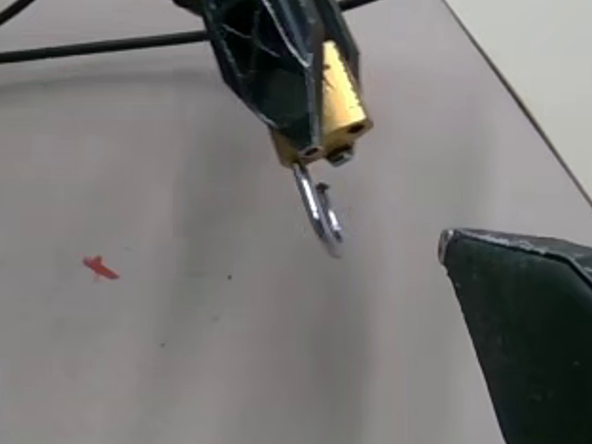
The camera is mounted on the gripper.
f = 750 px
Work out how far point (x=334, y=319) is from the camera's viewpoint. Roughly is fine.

About 266 millimeters.

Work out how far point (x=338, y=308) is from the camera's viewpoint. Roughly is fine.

The depth is 269 millimeters.

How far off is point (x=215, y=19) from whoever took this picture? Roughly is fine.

Close to 174 millimeters.

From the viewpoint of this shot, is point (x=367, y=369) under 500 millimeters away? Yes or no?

Yes

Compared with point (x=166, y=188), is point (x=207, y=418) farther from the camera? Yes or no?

No

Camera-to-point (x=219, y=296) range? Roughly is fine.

Point (x=219, y=296) sits about 264 millimeters away.

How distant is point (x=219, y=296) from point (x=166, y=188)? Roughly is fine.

Around 51 millimeters.

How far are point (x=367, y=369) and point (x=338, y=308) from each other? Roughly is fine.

24 millimeters or so.

